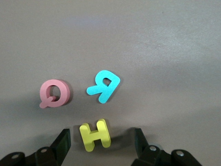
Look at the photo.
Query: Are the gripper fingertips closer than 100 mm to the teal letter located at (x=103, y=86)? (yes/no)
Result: Yes.
